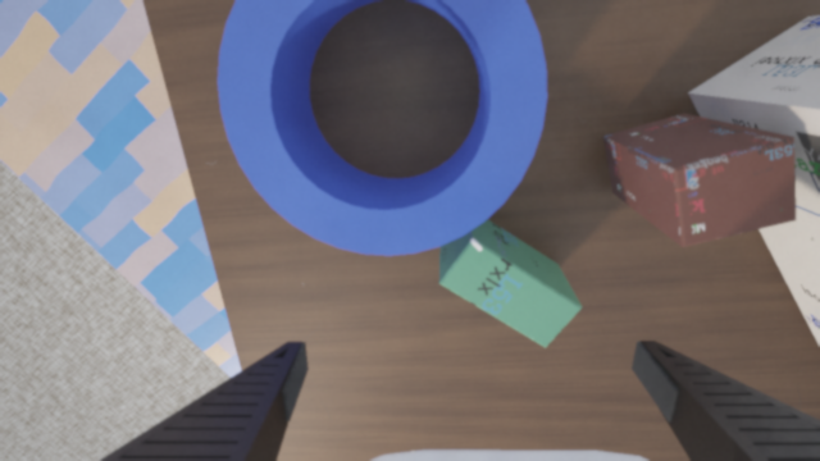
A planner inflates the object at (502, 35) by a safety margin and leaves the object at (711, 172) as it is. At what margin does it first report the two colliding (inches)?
1.5
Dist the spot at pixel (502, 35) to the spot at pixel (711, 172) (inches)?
3.0
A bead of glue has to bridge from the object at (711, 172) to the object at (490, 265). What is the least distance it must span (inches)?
1.6
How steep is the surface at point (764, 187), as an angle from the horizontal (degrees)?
0
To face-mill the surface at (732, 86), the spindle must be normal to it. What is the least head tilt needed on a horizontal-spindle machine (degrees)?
0
